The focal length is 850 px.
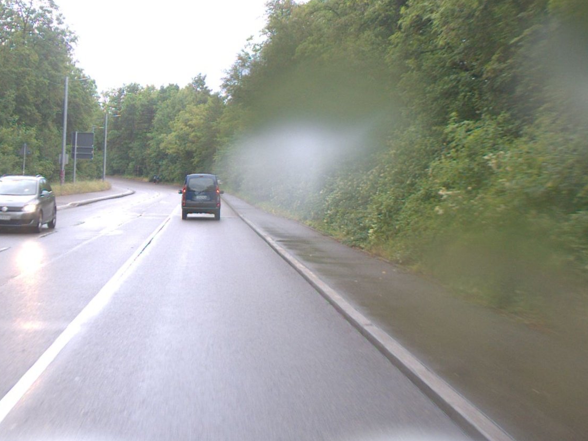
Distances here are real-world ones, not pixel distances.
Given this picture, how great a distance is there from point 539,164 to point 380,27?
9.90 metres

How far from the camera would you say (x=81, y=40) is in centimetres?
7070

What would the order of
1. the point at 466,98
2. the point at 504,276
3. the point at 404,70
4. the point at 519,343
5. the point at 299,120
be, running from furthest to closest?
the point at 299,120 → the point at 404,70 → the point at 466,98 → the point at 504,276 → the point at 519,343

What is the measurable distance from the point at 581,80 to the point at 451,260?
3.24 meters

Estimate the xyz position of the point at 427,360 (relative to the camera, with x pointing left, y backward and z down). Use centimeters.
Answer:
(-108, -706, 107)

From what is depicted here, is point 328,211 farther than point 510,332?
Yes

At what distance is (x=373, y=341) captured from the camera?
27.7 feet

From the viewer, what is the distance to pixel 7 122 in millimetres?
58620

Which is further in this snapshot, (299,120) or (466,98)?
(299,120)

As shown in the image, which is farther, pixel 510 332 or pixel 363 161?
pixel 363 161

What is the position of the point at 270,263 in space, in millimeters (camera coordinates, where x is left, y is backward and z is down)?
(450, -16110, 773)

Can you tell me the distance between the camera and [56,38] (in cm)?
6755

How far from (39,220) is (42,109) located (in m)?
48.0

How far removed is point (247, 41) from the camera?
218 feet

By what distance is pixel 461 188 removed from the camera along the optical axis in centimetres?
1386

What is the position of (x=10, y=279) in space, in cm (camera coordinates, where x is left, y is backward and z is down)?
(423, -1247, 84)

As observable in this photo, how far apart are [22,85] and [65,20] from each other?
38.8 feet

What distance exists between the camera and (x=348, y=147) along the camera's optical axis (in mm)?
25656

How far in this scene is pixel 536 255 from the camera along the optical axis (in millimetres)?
11229

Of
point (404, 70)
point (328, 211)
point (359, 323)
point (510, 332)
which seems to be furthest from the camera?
point (328, 211)

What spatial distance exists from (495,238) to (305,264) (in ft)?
12.4

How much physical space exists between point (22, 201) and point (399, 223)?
41.5ft

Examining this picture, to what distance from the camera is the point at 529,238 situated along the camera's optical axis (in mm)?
11417
